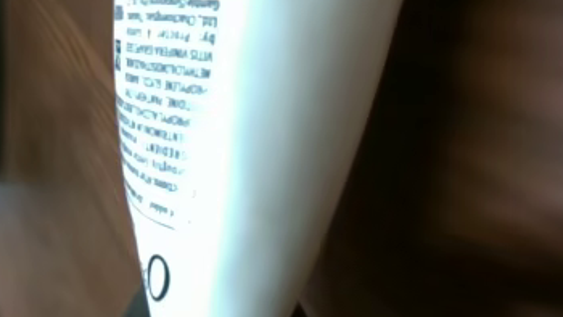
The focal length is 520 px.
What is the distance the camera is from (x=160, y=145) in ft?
0.214

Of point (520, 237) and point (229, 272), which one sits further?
point (520, 237)

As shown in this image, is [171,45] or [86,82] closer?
[171,45]

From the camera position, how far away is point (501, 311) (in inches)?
3.95

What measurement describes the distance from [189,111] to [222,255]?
0.017 meters

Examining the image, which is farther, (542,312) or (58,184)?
(58,184)

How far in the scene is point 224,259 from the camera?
0.062 m

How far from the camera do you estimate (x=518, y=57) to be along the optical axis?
0.295 feet

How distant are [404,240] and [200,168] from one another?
6.4 centimetres

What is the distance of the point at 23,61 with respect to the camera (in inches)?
12.99

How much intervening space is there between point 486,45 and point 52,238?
30.2 cm

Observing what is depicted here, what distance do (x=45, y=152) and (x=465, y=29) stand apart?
0.932 feet

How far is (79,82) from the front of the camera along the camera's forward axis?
251 millimetres

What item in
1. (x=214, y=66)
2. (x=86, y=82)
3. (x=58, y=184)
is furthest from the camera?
(x=58, y=184)

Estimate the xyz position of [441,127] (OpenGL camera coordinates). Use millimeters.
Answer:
(30, 6, -103)

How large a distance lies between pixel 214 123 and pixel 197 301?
2.2 cm

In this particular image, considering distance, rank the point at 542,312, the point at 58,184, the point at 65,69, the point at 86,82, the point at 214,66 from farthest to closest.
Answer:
the point at 58,184
the point at 65,69
the point at 86,82
the point at 542,312
the point at 214,66

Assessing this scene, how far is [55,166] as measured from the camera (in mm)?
302

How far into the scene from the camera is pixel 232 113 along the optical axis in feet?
0.191

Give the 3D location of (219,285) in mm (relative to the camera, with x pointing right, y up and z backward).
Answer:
(-7, -15, -63)

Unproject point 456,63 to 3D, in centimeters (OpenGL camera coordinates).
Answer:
(3.1, 1.7, -9.9)

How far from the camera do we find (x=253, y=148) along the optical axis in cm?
5.9
